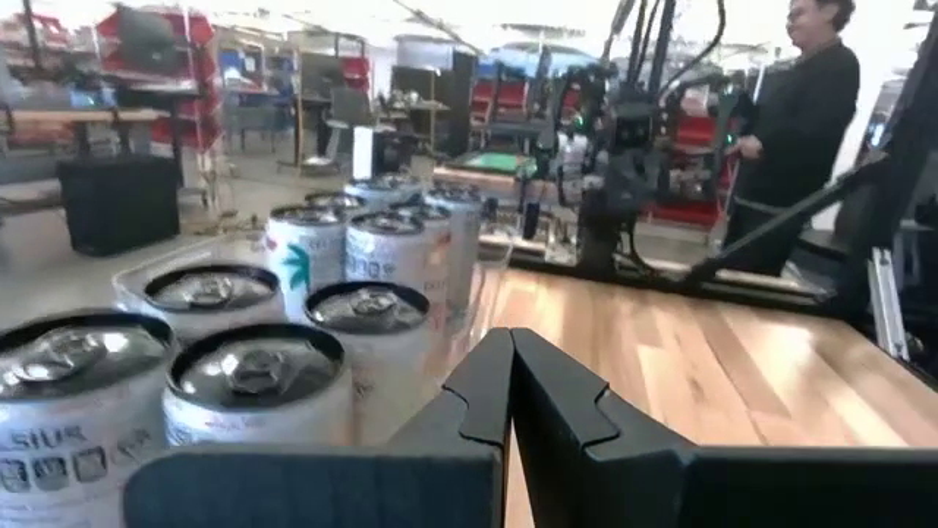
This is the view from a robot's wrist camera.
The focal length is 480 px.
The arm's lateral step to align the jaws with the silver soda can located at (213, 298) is 12 cm to the left.
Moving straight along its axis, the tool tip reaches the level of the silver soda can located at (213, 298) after 9 cm.
